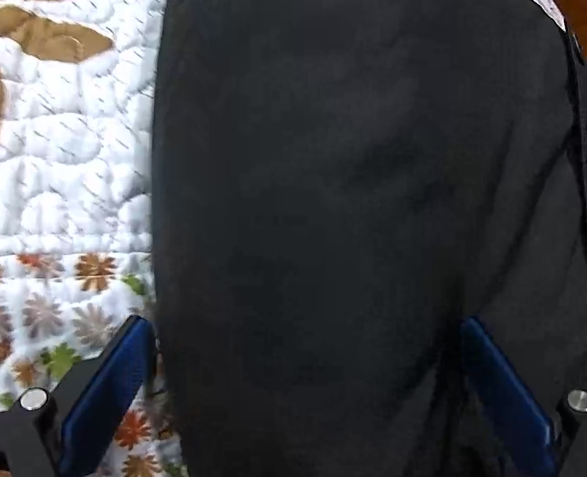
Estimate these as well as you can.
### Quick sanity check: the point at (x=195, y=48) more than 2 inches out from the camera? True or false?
True.

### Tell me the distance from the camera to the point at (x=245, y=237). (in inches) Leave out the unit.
4

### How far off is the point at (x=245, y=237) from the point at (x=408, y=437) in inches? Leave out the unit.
3

